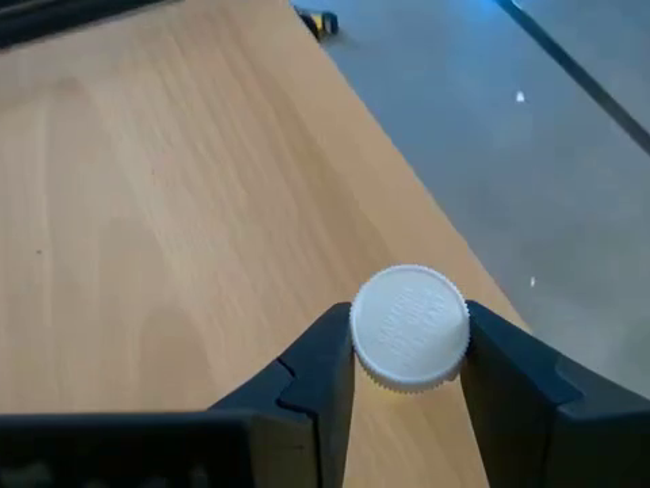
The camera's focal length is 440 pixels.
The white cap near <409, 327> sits 9.1 centimetres from the camera.
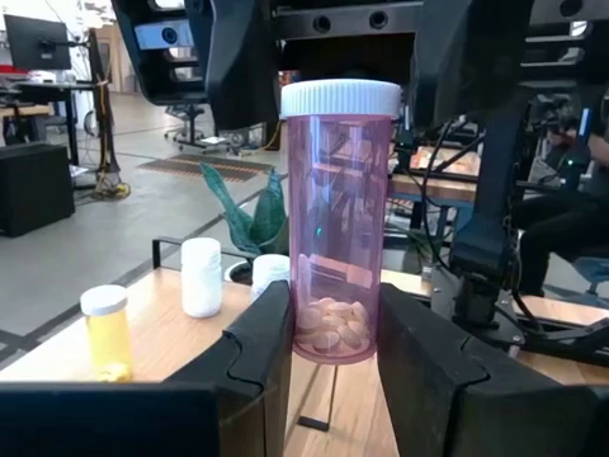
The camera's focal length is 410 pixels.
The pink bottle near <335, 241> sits 9.2 centimetres from the camera.
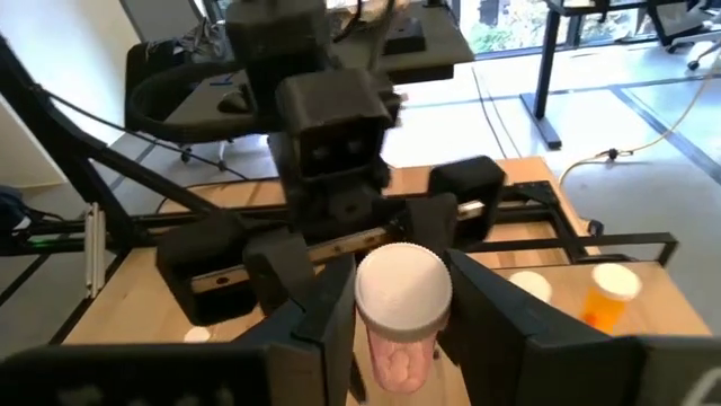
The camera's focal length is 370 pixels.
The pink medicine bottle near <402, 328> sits 8.6 centimetres from the camera.
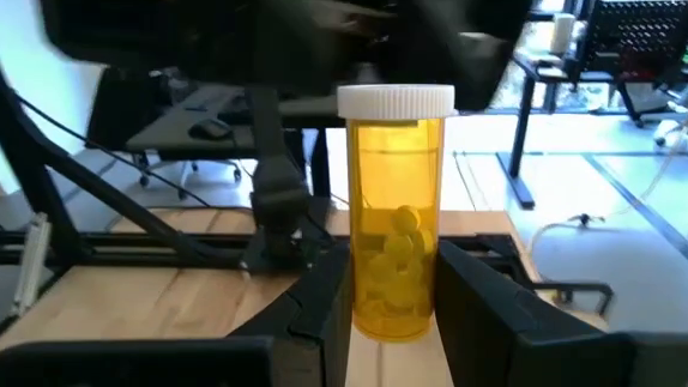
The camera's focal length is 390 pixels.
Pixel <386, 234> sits 9.0 centimetres from the camera.
